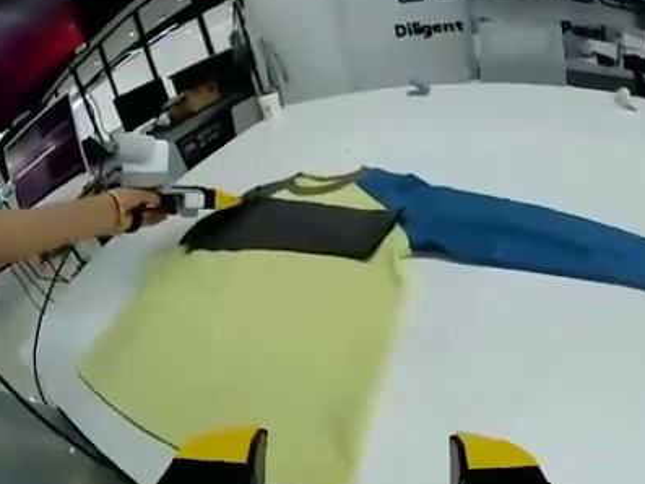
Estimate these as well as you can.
- What depth would a depth sensor at the camera report for the white bench at <588, 359>? A rough figure will do.
- 19 cm
- Next: the dark grey sleeve at <296, 229> or the blue sleeve at <540, 242>, which is closer to the camera?
- the blue sleeve
- By how much does the camera's distance to point <173, 223> exceed its distance to point <294, 468>? A rough figure will do.
- 42 cm
- is point <392, 272> further away than 80 cm from cam
Yes or no?
- no
- Looking at this photo, what's the depth of point <239, 73>? A rough figure will do.
- 255 cm
- the depth at point <285, 4>? A rough figure will do.
- 223 cm
- Please tell me the depth of point <137, 155> as seen from the camera. A rough figure will do.
- 41 cm
- Say the depth of point <95, 427>. A rough figure will do.
- 26 cm
